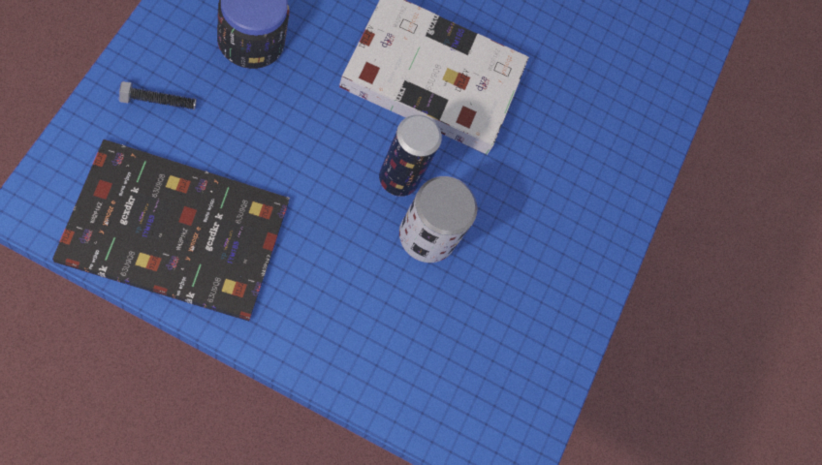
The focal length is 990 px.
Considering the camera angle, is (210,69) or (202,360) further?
(202,360)

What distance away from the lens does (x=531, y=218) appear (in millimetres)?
1285

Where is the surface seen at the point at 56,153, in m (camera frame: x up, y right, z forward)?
(0.095, -0.427, 1.188)

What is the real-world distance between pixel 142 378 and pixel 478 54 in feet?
2.906

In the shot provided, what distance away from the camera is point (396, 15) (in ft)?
4.315

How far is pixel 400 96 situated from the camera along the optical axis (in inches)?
50.18

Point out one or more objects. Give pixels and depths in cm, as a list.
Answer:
- bolt (154, 97): 121.9 cm
- book (434, 72): 129.7 cm

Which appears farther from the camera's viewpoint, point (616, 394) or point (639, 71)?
point (616, 394)

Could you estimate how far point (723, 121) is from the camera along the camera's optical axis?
2.217m

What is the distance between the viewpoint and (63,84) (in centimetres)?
193.5

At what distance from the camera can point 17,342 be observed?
1.752 m

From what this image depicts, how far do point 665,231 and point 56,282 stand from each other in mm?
1225

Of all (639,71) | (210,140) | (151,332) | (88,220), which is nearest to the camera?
(88,220)

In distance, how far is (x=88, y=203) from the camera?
1160 millimetres

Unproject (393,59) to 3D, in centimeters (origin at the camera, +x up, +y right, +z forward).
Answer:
(22.7, -2.3, 129.1)

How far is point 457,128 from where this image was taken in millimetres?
1276

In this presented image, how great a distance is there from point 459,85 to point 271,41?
252 mm

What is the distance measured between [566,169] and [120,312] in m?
0.915
